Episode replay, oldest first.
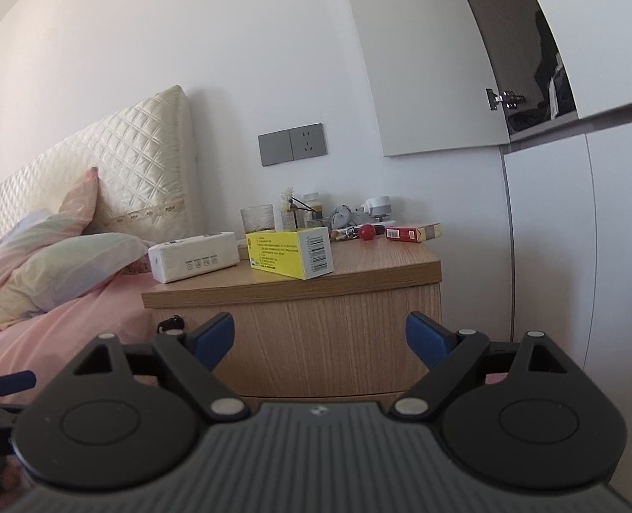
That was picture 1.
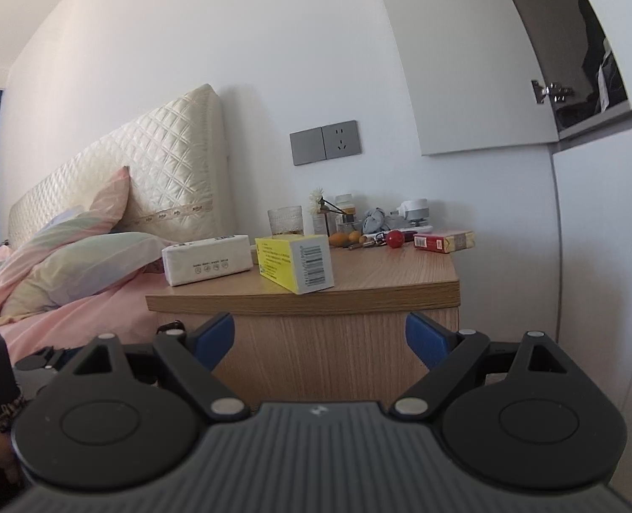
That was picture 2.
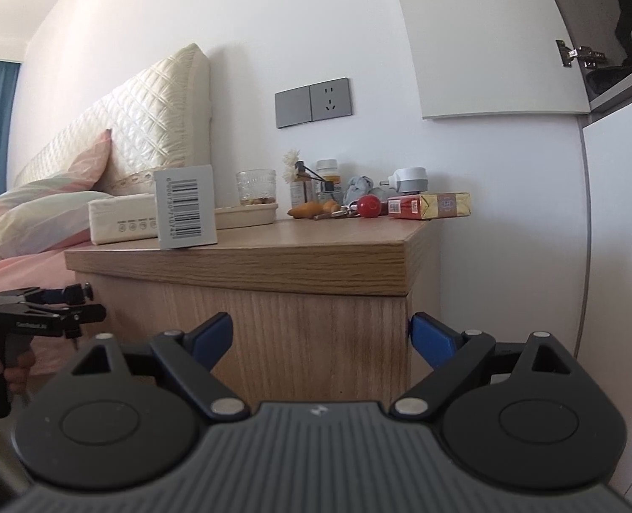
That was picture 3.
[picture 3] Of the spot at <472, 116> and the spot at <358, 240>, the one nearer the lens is the spot at <358, 240>.
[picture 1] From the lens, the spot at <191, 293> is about 38.2 cm away.
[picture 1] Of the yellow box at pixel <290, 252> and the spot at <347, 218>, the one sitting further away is the spot at <347, 218>.
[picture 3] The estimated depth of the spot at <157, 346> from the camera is 7.9 cm.
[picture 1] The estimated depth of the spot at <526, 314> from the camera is 67.9 cm.
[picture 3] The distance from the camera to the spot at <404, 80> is 52.8 cm.
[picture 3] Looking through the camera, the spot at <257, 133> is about 67.0 cm away.
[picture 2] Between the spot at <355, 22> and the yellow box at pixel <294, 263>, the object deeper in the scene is the spot at <355, 22>.
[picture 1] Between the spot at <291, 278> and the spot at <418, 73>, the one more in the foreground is the spot at <291, 278>.
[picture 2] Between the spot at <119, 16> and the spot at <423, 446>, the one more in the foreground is the spot at <423, 446>.
